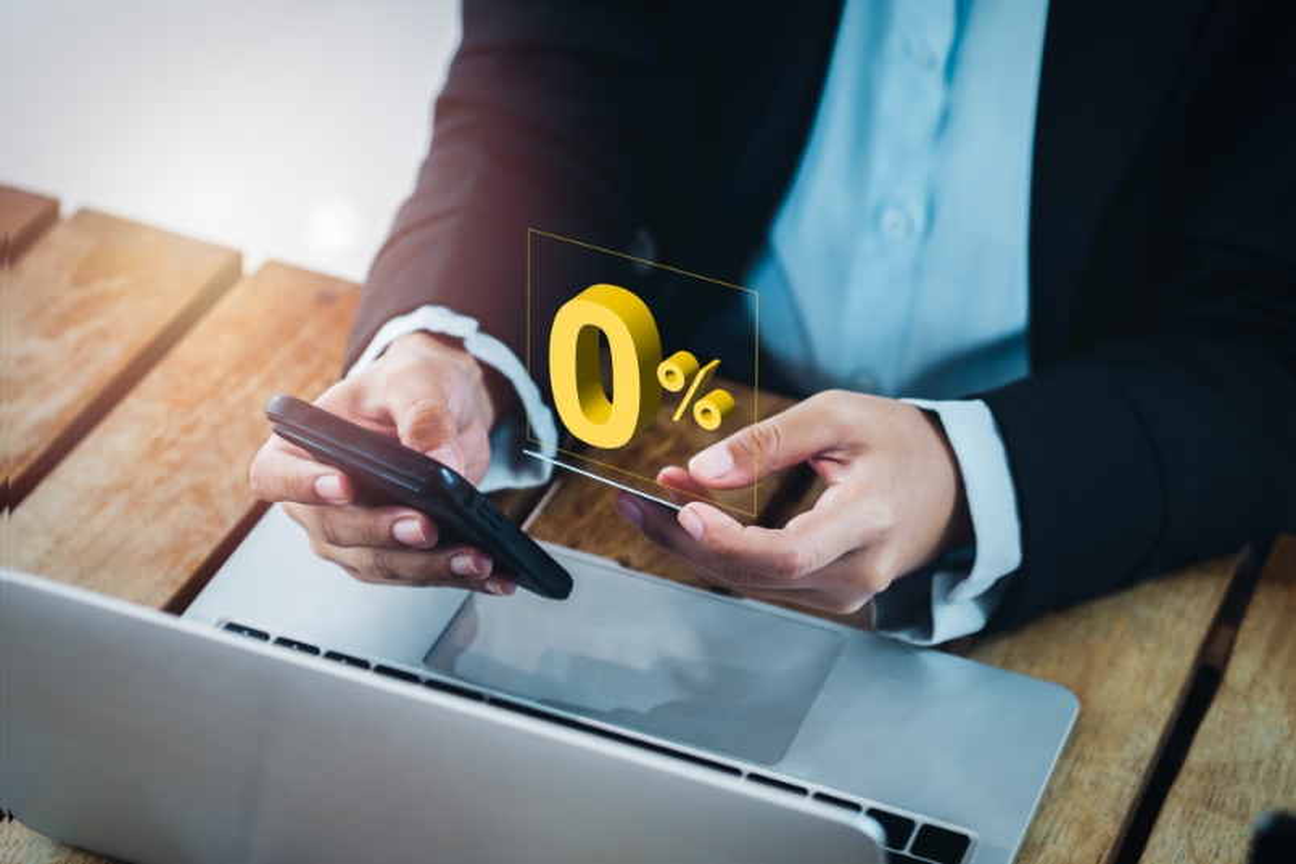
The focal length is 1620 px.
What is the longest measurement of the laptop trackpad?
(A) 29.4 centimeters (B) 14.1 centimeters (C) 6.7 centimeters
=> B
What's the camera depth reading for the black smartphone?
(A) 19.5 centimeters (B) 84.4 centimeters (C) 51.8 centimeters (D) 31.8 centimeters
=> C
